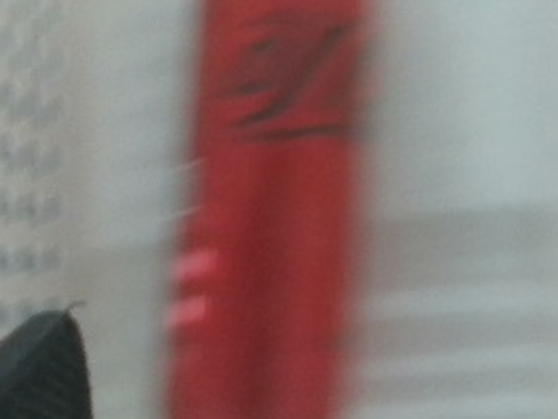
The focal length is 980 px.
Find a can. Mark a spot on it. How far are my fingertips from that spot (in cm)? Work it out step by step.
Where the fingertips would meet: pixel (389, 380), depth ~ 11.9 cm
Can: pixel (276, 176), depth ~ 24.5 cm
Forward = object depth - fingertip depth = 24.5 - 11.9 = 12.6 cm
Right of the fingertips ~ -2.4 cm
Down from the fingertips ~ -1.8 cm
Total distance = sqrt(forward**2 + right**2 + down**2) = sqrt(12.6**2 + (-2.4)**2 + (-1.8)**2) = 13.0 cm
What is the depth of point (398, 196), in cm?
30.6
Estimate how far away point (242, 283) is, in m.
0.243
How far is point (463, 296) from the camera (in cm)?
30.0
